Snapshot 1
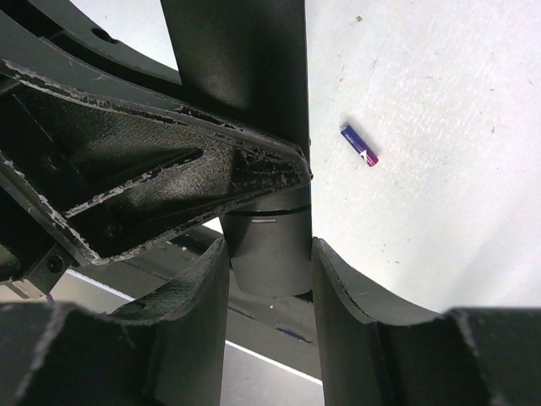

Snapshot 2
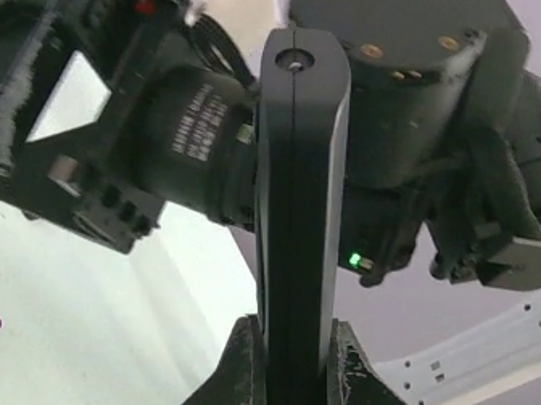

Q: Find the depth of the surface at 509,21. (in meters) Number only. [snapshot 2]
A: 0.186
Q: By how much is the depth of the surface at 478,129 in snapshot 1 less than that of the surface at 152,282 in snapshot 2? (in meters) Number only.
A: 0.307
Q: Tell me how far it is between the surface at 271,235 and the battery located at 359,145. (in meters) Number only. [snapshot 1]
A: 0.189
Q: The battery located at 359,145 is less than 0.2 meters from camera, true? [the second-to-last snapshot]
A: No.
